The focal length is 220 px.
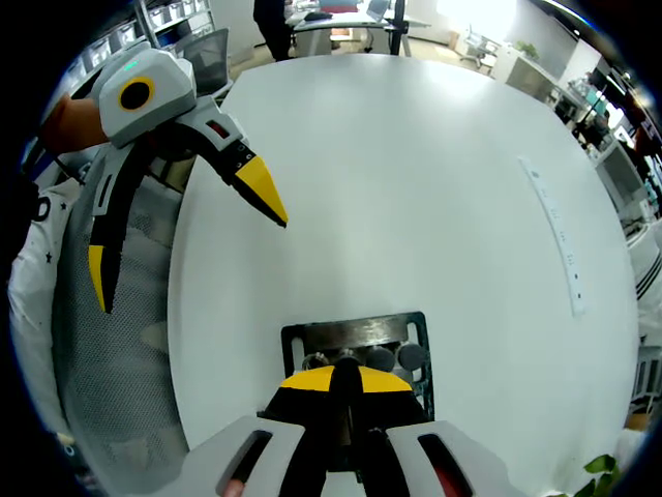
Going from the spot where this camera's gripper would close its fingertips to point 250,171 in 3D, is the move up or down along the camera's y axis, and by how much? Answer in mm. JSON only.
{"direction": "up", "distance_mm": 119}

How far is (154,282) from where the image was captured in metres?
0.218

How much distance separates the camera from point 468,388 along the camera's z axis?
177 mm

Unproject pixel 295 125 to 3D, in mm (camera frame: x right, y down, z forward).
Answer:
(-70, -214, 291)

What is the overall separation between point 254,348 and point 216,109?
0.216 m

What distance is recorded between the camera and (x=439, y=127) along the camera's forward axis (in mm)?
289

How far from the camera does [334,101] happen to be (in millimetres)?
312

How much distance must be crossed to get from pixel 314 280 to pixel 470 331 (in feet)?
0.567

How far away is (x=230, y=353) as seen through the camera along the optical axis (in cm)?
19.4

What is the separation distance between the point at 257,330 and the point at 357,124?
31.1 cm

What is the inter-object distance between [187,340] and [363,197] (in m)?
0.265

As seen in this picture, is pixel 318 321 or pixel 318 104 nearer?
pixel 318 321

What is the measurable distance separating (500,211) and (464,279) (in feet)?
0.408

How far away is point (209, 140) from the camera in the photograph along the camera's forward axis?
0.365 ft

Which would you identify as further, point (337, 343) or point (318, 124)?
point (318, 124)

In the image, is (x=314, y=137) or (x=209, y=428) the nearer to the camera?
(x=209, y=428)

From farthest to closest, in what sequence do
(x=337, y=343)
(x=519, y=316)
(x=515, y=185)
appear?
(x=515, y=185), (x=519, y=316), (x=337, y=343)

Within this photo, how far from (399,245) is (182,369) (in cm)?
28.8

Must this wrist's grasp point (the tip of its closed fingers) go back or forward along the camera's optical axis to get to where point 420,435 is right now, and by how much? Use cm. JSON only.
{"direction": "back", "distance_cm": 7.6}

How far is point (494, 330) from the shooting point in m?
0.194

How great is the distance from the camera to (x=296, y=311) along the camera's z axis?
208 mm

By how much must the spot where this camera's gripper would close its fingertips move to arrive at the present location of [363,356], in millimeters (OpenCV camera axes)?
(13, 7, 25)

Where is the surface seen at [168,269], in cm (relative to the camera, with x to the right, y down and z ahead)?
(-23.9, 1.0, 23.8)

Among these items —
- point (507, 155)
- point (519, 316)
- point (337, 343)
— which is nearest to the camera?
point (337, 343)

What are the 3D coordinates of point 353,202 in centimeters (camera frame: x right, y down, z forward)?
(1.5, -6.8, 24.3)

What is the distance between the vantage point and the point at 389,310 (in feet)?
0.677

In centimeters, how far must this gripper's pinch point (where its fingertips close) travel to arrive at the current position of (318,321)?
8.3
